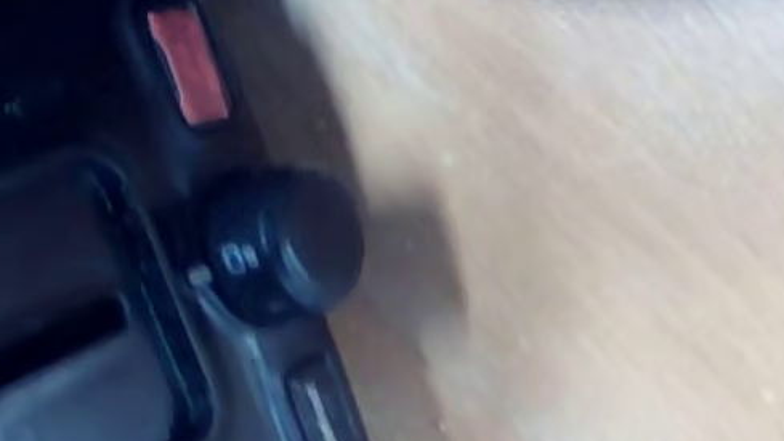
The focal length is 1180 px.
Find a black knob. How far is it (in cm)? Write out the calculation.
Pixel: (279, 209)
Opposite edges: (208, 256), (361, 231)
Span in the image = √((361 − 208)² + (256 − 231)²) = 155 px
Real span ≈ 3.8 cm
Distance = focal length × real span ÷ span in the image = 1180 × 3.8 ÷ 155 = 28.9 cm
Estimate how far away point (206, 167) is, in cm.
27.4
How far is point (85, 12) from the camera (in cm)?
25.1
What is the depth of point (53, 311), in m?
0.24
